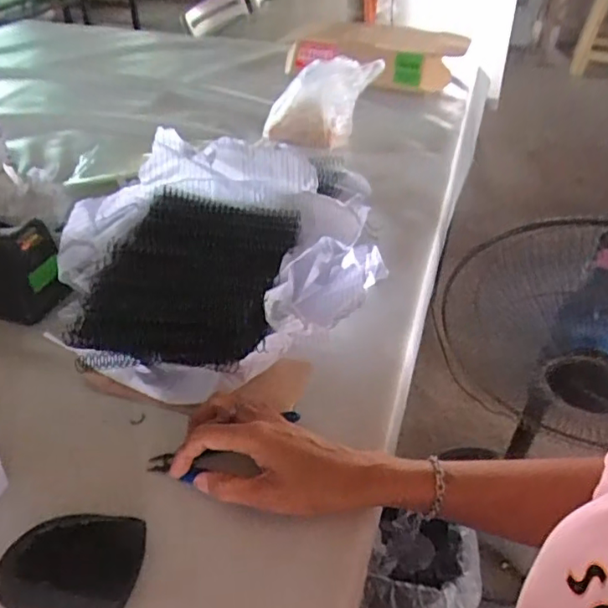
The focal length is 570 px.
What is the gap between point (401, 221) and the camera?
726 millimetres

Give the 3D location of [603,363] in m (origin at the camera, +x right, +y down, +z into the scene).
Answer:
(0.358, 0.071, 0.683)

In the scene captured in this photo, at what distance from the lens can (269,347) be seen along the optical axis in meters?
0.500

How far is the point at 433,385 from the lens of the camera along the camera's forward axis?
58.61 inches

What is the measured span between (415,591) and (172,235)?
62.8 centimetres

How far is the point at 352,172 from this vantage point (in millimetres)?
792

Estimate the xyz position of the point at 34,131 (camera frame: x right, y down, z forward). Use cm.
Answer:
(-46.9, -30.1, 99.5)

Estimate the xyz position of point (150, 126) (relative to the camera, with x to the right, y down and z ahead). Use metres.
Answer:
(-0.259, -0.300, 0.964)

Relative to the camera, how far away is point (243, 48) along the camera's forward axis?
3.794 feet

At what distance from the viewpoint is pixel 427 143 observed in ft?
3.002

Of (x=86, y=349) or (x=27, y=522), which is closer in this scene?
(x=27, y=522)

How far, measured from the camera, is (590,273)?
0.759 m

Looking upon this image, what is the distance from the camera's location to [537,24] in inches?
99.28

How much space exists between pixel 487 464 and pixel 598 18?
8.479 ft

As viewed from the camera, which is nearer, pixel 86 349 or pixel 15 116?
pixel 86 349

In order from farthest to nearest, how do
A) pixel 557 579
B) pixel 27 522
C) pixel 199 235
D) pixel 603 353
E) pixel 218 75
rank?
pixel 218 75 → pixel 603 353 → pixel 199 235 → pixel 27 522 → pixel 557 579

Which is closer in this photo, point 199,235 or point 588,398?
point 199,235

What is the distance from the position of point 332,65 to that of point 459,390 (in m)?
0.939

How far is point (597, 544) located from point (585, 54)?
2641mm

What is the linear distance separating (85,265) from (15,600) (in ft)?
1.029

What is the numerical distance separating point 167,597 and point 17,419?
216 millimetres

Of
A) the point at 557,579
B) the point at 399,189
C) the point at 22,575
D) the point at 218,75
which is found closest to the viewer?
the point at 557,579

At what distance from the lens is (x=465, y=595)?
2.717 ft
